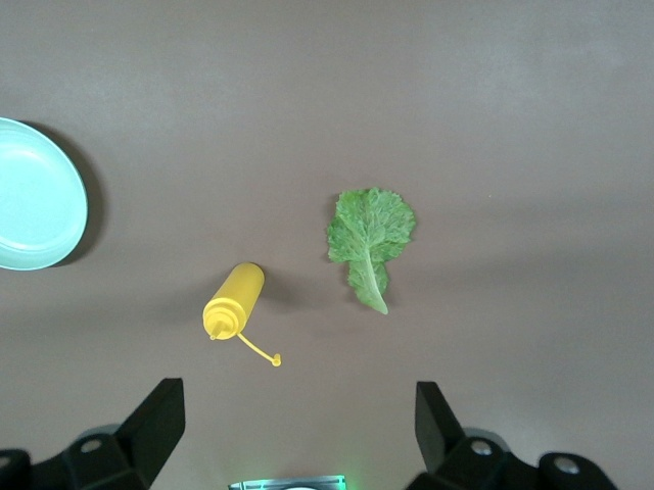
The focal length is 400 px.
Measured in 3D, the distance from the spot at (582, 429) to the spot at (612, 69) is 0.546 meters.
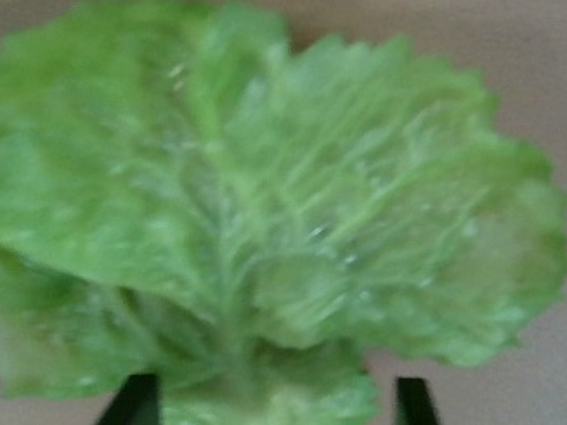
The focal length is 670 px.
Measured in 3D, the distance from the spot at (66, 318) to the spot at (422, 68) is 0.083 meters.
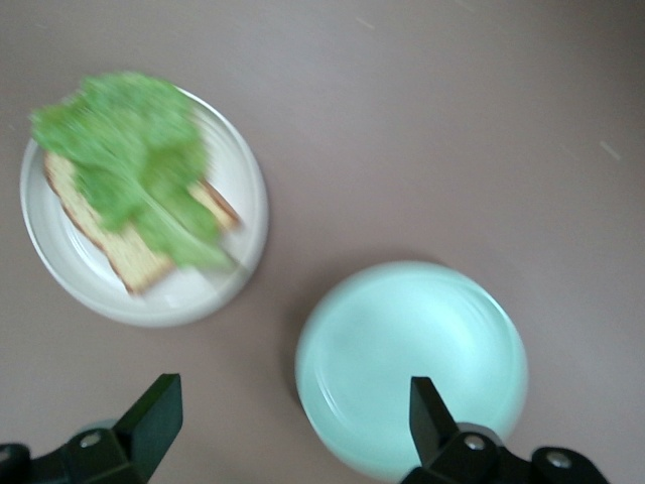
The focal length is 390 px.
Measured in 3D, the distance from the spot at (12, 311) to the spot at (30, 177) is 0.134 meters.
